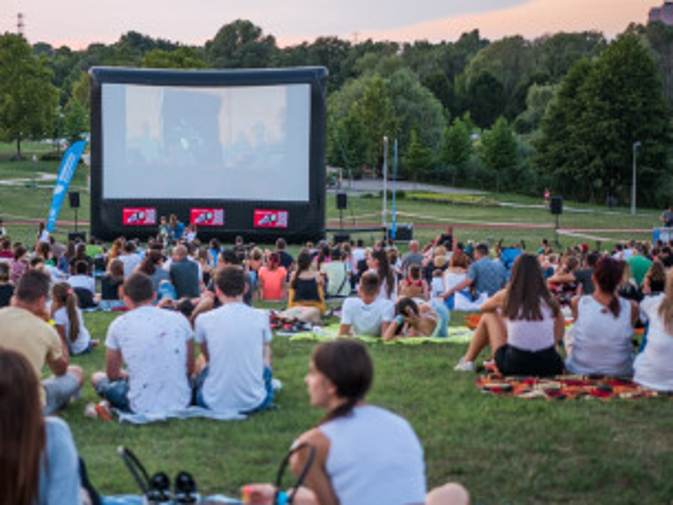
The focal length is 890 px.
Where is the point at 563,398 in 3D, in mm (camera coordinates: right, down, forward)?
(1586, 1035, 6676)

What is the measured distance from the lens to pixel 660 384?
6.92m

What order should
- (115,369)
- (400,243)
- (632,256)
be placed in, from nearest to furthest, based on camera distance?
1. (115,369)
2. (632,256)
3. (400,243)

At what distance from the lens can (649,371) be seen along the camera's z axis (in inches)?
275

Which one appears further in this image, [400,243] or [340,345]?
[400,243]

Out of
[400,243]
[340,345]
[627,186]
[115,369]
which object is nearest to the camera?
[340,345]

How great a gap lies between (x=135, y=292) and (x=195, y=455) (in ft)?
4.44

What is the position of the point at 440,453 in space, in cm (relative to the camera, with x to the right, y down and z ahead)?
(59, 117, 536)

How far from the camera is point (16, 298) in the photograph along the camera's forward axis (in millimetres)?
5509

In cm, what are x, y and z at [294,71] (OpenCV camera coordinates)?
(-105, -443, 2192)

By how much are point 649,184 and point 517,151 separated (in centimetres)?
881

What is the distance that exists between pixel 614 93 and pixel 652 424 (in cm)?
4997

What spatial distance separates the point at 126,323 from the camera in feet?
19.6

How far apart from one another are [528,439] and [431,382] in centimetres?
164

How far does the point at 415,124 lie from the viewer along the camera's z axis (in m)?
63.7

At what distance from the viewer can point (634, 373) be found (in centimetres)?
720

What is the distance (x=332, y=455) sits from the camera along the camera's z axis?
3231 millimetres

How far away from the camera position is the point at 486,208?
46.5 m

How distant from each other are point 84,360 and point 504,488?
15.8 ft

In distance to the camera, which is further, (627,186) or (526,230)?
(627,186)

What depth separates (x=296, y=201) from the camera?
22071 millimetres

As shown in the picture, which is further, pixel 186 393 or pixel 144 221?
pixel 144 221

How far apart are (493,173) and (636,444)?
55.1 m
